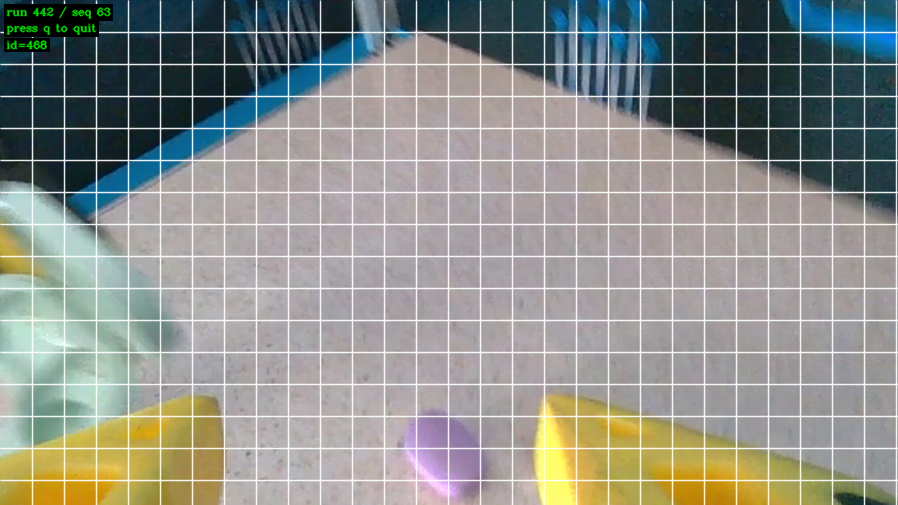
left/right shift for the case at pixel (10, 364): Left 9.3 cm.
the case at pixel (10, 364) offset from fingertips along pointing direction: 5.9 cm.
